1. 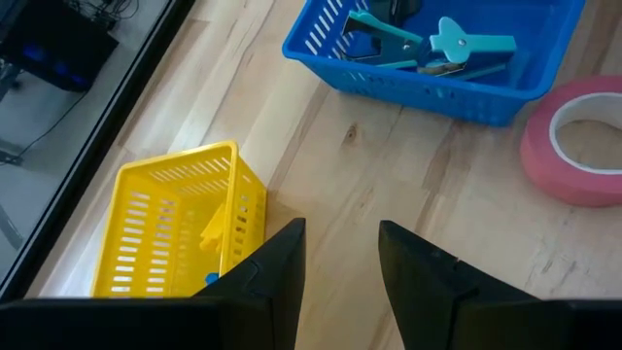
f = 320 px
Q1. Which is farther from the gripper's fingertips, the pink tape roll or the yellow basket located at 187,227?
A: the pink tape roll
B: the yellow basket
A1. B

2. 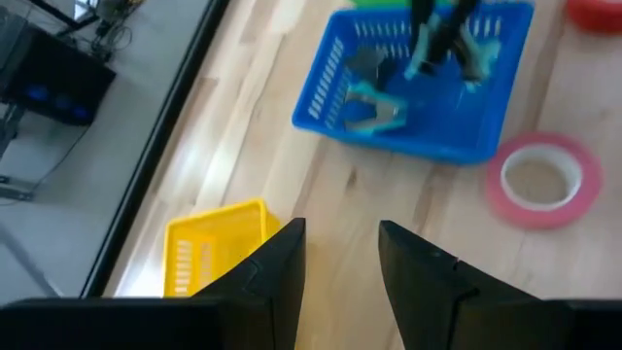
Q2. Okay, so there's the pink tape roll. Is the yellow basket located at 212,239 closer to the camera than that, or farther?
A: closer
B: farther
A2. B

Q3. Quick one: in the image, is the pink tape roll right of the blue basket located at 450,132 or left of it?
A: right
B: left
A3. A

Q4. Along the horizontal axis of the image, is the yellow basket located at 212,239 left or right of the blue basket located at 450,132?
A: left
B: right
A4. A

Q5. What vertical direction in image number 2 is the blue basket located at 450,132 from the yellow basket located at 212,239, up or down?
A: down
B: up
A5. B

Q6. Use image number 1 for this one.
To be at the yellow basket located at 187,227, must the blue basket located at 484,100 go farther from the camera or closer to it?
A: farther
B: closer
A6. A

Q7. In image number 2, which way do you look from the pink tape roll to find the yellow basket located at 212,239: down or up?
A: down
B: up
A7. A

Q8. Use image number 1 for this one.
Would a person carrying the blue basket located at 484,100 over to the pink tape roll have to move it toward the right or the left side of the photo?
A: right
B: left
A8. A

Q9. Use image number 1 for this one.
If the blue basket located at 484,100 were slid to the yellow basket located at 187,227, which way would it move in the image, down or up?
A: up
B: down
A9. B

